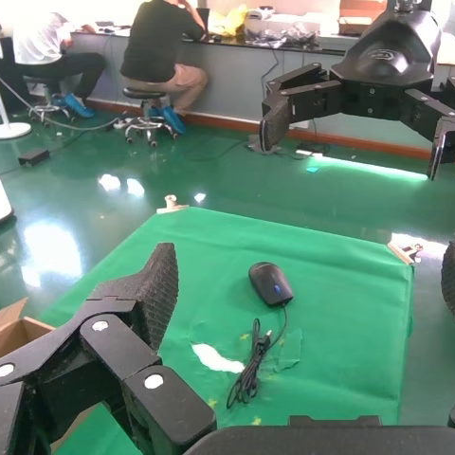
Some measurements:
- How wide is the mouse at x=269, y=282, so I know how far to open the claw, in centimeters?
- 6.2 centimeters.
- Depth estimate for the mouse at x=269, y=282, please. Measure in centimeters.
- 73.0 centimeters.
